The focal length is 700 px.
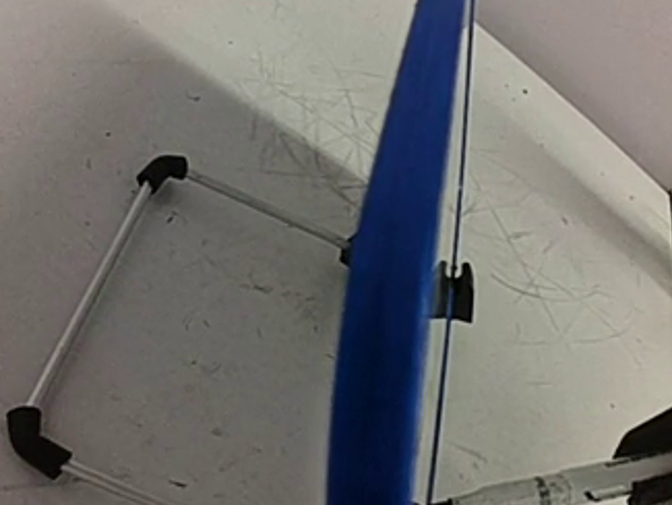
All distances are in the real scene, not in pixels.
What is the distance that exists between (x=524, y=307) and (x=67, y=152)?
0.878ft

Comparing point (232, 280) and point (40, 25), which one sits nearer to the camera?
point (232, 280)

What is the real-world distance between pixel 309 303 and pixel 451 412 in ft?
0.28

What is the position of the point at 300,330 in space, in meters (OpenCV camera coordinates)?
(-0.015, 0.034, 0.306)

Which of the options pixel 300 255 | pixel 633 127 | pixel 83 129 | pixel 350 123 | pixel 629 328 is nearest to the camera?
pixel 83 129

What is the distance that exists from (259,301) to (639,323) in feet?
1.01

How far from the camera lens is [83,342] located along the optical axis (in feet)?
0.80

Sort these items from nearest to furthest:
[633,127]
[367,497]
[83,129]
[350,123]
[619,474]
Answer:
[367,497], [619,474], [83,129], [350,123], [633,127]

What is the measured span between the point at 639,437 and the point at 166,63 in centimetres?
30.8

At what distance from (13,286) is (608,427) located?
321 mm

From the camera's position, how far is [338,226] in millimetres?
364

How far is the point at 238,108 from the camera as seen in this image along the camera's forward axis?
0.38 m

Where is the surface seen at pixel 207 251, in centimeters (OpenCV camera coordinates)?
(-5.6, 0.0, 30.5)

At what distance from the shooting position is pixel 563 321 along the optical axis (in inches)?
16.57

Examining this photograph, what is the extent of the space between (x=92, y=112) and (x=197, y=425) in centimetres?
16.0

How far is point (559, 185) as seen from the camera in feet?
1.78

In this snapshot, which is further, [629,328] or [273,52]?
[629,328]

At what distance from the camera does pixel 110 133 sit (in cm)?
31.7

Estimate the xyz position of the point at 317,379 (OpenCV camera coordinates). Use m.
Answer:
(-0.008, 0.053, 0.293)

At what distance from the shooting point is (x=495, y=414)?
33.7 centimetres

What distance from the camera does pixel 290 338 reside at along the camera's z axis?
0.30 metres

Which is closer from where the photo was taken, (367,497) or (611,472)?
(367,497)

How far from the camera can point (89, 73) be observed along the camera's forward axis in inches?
13.14
